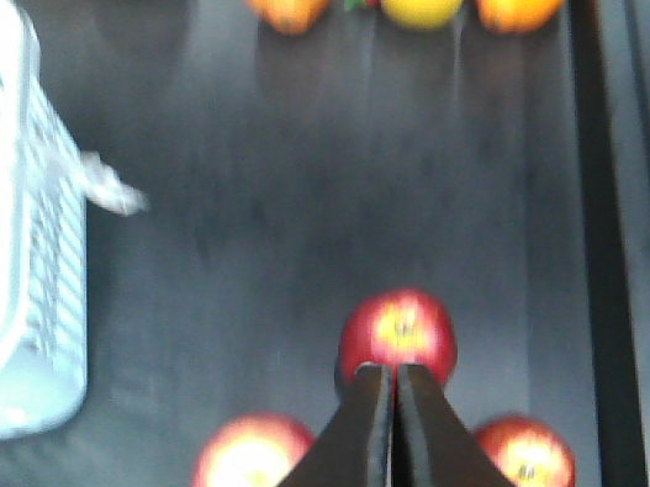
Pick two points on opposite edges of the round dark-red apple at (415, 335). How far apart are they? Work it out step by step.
Actual size ≈ 6.9 cm
Edge pixels: (343, 331), (455, 338)
Apparent size = √((455 - 343)² + (338 - 331)²) = 112 px
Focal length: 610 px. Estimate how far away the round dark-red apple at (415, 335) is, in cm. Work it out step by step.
Distance from the camera = focal length · actual size / apparent size = 610 · 6.9 / 112 = 37.6 cm
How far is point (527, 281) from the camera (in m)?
0.459
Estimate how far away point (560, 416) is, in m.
0.416
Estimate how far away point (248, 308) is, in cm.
44.3
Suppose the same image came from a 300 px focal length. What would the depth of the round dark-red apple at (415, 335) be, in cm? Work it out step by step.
Distance from the camera = focal length · actual size / apparent size = 300 · 6.9 / 112 = 18.5 cm
